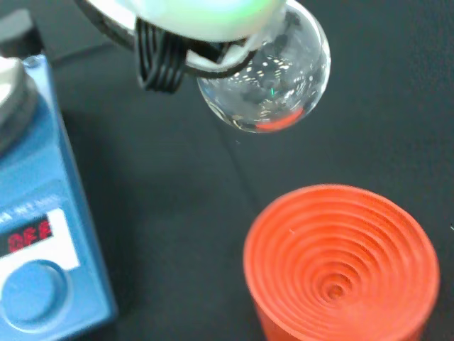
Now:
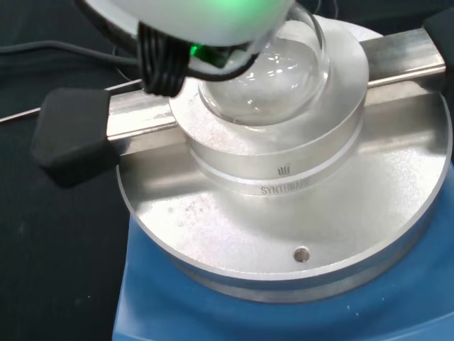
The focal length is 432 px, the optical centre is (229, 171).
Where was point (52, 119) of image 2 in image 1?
out of view
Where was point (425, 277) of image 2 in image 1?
[20, 152]
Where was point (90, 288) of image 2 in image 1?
out of view
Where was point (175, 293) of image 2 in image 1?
out of view
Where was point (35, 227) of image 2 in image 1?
out of view
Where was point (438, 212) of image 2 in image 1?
[36, 123]
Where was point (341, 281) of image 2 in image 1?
out of view
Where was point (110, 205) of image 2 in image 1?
out of view
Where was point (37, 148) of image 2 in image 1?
out of view
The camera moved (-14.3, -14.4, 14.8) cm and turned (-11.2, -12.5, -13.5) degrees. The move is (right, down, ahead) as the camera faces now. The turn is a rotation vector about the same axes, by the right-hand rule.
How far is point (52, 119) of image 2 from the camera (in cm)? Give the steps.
Same point in image 1: out of view, so can't triangulate
Estimated depth: about 17.6 cm
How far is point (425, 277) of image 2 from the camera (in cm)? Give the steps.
Same point in image 1: (20, 152)
Lens distortion: small
With the camera's turn undone = (20, 152) rotated by (11.2, 12.5, 13.5) degrees = (140, 34)
Parallax in x = 140 - 425 = -285 px
Pixels from centre = 140 - 229 = -89 px
Depth = (focal length * move right - pixels from centre * move ahead) / parallax = (432 * (-14.3) - (-89) * 14.8) / (-285) = (-6177.6 - (-1317.2)) / (-285) = -4860.4 / (-285) = 17.1 cm
